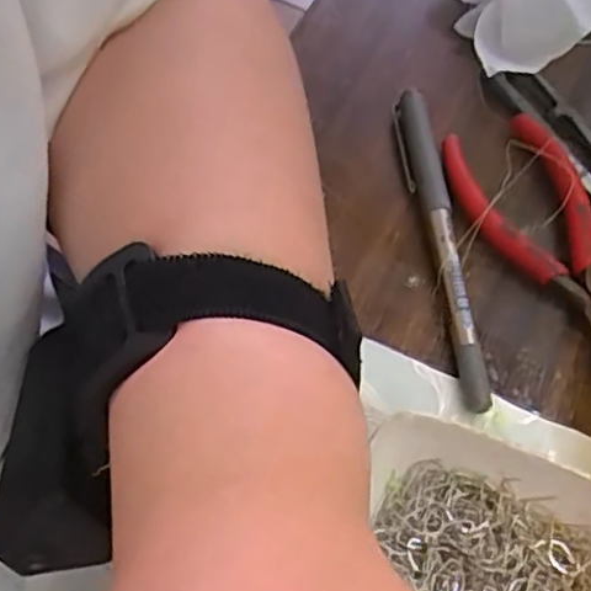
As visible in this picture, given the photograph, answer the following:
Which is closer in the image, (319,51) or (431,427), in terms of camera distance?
(431,427)

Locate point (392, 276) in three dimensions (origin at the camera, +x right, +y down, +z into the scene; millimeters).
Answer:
(37, -7, 292)

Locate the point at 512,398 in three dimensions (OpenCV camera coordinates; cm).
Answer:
(7.8, 3.7, 27.2)

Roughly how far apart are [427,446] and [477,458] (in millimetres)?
16

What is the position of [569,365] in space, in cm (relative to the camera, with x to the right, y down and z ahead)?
(10.0, 2.5, 27.8)

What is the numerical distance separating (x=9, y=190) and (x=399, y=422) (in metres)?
0.137

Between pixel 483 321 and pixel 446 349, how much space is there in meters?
0.020

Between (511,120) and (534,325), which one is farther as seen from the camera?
(511,120)

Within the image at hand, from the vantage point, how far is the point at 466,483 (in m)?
0.245

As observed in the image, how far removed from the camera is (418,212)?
302mm

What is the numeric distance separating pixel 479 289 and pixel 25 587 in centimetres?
18.8

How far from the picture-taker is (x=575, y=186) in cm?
30.1

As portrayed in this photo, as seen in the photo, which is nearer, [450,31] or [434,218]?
[434,218]

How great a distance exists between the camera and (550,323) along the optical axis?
0.285 metres

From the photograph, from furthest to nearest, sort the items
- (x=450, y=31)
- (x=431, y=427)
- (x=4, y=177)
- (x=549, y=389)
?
1. (x=450, y=31)
2. (x=549, y=389)
3. (x=431, y=427)
4. (x=4, y=177)

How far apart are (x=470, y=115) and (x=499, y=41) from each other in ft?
0.111

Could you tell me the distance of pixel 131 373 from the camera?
17.8 centimetres

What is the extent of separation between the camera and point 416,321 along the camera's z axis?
28.2 centimetres

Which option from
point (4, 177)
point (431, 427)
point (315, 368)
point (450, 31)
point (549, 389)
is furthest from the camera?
point (450, 31)

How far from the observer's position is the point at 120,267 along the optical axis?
0.635 ft

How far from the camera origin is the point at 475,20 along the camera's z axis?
1.122 ft

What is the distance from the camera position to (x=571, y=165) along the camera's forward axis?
0.307m

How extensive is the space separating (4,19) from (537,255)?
0.657ft
